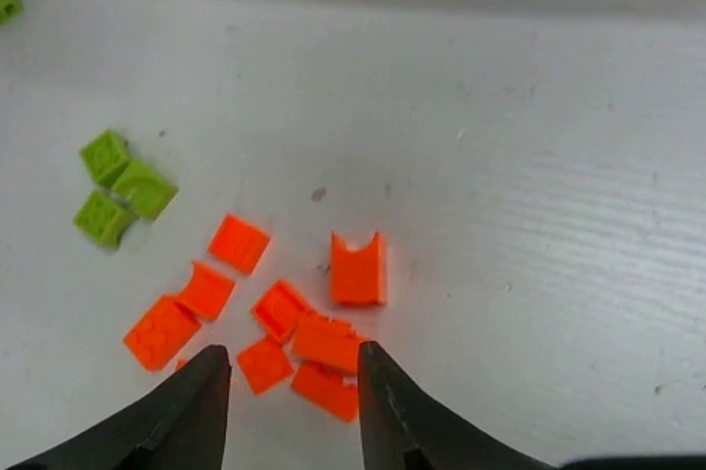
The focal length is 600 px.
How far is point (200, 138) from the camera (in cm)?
22.9
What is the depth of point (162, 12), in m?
0.242
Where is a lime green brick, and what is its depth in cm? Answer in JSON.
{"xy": [106, 159], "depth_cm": 22.4}
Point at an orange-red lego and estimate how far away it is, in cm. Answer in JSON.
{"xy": [167, 326], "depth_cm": 21.2}
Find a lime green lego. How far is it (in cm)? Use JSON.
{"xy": [103, 217], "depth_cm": 22.2}
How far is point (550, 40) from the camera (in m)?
0.197
